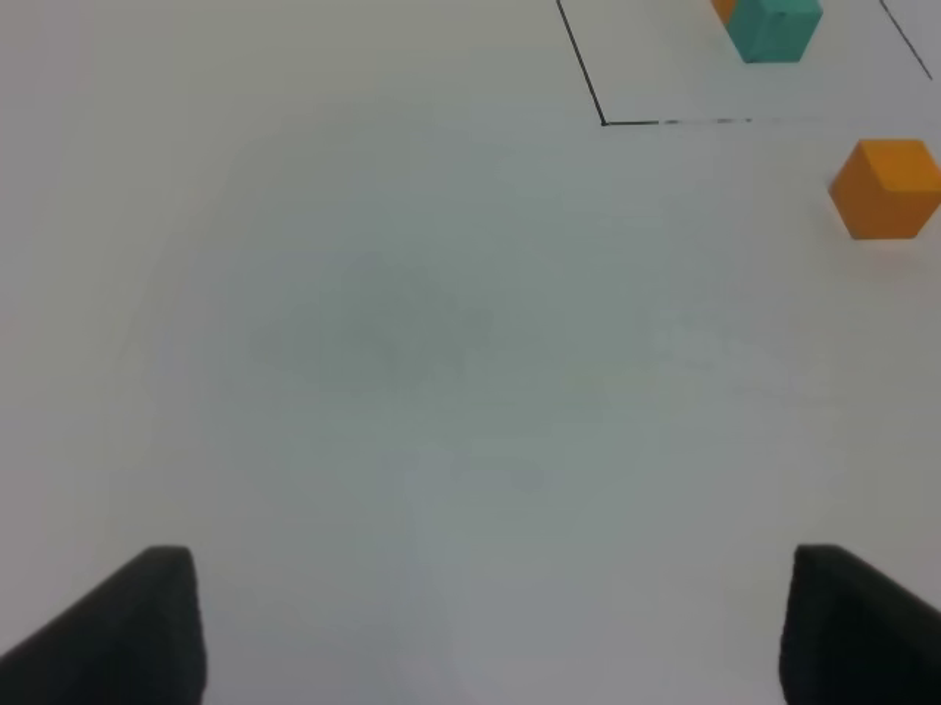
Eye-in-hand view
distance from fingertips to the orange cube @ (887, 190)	424 mm
